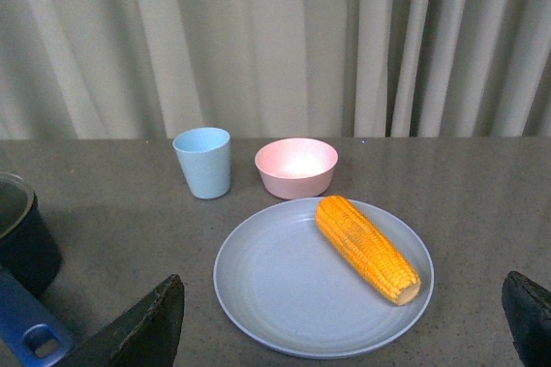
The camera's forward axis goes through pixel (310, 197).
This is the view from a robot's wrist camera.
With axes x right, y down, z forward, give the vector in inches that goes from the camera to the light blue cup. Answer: (-5.2, -1.3, 21.1)
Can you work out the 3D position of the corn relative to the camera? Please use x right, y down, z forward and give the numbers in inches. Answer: (1.8, 1.6, 16.2)
